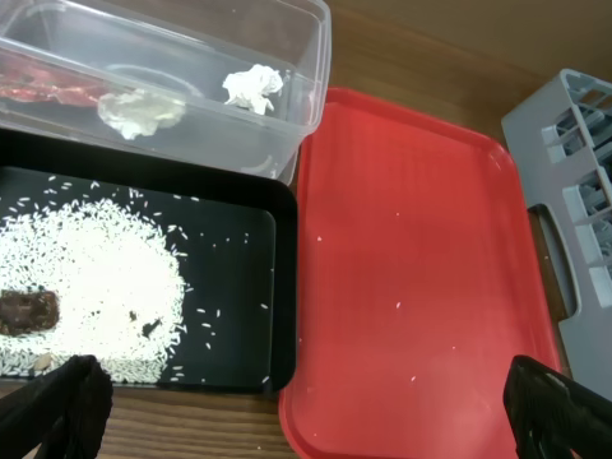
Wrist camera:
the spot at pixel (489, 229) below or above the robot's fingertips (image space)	Above.
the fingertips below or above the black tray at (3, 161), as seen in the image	Below.
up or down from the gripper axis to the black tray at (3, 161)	Down.
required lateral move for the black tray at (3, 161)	Left.
